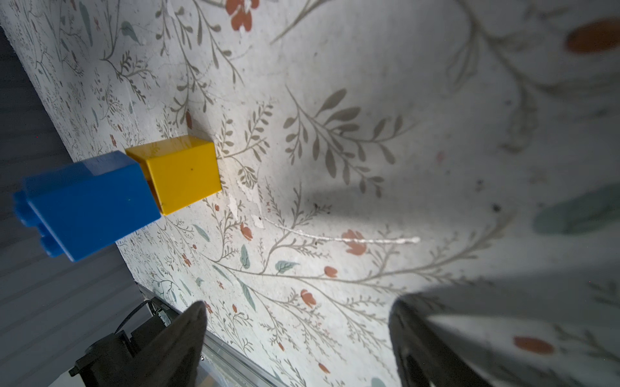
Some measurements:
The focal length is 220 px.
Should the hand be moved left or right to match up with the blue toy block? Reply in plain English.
To bring the tool in line with the blue toy block, nudge it left.
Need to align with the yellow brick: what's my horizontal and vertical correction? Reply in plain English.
Relative to where the gripper currently aims, the yellow brick lies 0.071 m left and 0.046 m up.
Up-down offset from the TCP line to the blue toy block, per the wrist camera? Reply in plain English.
On the wrist cam picture, the blue toy block is away from where the fingers aim, vertically, by 0.039 m up.
